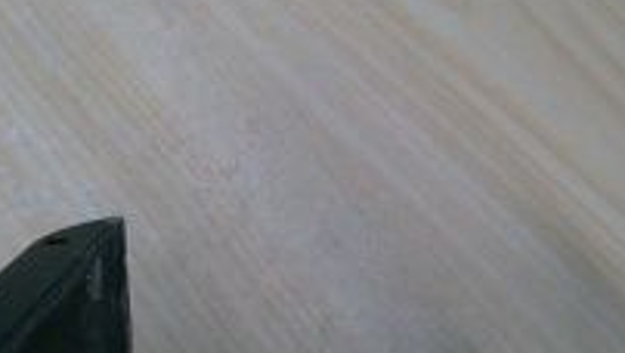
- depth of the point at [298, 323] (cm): 12
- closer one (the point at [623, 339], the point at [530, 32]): point at [623, 339]
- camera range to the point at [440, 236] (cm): 13
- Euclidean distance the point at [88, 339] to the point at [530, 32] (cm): 13
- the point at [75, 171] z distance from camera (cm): 13
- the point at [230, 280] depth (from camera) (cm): 12
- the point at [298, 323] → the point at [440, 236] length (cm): 3
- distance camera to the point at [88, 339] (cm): 8
